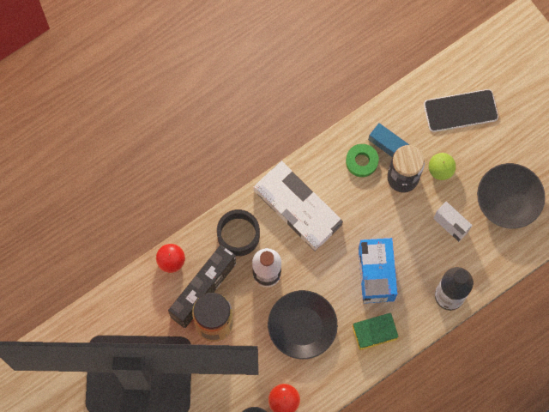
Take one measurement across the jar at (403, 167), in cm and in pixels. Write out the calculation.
Physical span: about 6.7 cm
Edge pixels: (390, 163), (421, 174)
Apparent span = sqrt((421 - 390)^2 + (174 - 163)^2) = 33 px
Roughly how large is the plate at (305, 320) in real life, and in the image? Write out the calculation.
Physical span: about 14.5 cm
Edge pixels: (278, 348), (326, 300)
Apparent span = sqrt((326 - 278)^2 + (348 - 300)^2) = 68 px
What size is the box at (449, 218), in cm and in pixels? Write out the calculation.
Physical span: about 7.8 cm
Edge pixels: (438, 208), (465, 233)
Apparent span = sqrt((465 - 438)^2 + (233 - 208)^2) = 37 px
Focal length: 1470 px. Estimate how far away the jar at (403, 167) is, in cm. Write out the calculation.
Depth = focal length * physical span / apparent span = 1470 * 6.7 / 33 = 298.5 cm
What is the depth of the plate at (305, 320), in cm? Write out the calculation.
Depth = focal length * physical span / apparent span = 1470 * 14.5 / 68 = 313.5 cm
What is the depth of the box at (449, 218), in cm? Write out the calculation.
Depth = focal length * physical span / apparent span = 1470 * 7.8 / 37 = 309.9 cm
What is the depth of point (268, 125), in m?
3.946
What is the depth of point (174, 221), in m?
3.875
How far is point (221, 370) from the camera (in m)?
2.981
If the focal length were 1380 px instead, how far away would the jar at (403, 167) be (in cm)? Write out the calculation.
Depth = focal length * physical span / apparent span = 1380 * 6.7 / 33 = 280.2 cm
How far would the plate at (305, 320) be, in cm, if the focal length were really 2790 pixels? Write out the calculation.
Depth = focal length * physical span / apparent span = 2790 * 14.5 / 68 = 594.9 cm
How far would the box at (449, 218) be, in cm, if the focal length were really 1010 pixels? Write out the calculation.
Depth = focal length * physical span / apparent span = 1010 * 7.8 / 37 = 212.9 cm
